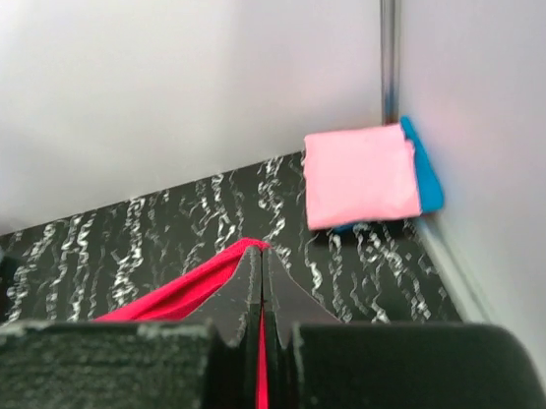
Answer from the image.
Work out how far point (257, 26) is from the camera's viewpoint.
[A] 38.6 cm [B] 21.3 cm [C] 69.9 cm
[C] 69.9 cm
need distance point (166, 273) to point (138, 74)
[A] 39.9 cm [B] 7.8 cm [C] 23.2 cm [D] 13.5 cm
[A] 39.9 cm
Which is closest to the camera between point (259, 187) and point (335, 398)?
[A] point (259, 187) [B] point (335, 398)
[B] point (335, 398)
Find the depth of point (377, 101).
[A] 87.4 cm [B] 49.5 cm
[A] 87.4 cm
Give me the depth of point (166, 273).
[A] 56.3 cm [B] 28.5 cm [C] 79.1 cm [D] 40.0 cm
[C] 79.1 cm
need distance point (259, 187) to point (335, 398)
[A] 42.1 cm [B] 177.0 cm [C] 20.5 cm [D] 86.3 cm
[D] 86.3 cm
